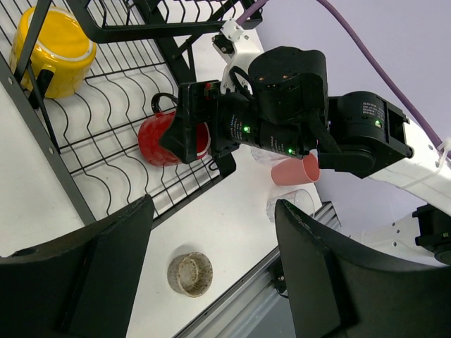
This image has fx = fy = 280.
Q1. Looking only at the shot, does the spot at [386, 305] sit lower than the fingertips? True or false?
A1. true

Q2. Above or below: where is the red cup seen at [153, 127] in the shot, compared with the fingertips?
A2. above

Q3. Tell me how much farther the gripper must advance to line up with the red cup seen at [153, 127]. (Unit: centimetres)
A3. 24.5 cm

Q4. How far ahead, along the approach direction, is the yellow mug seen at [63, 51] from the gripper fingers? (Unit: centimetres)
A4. 23.7 cm

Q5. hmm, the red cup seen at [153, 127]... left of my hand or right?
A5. left

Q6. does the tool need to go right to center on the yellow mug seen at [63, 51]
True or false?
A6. false

